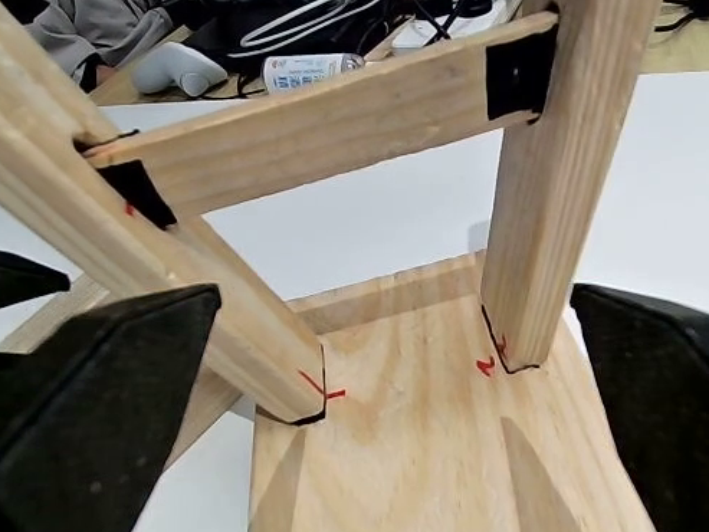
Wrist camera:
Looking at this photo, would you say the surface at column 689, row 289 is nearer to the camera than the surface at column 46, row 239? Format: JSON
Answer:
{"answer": false}
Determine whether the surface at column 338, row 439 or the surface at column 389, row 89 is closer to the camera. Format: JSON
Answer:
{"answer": "surface at column 389, row 89"}
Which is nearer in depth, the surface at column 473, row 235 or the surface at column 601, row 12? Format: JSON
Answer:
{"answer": "surface at column 601, row 12"}
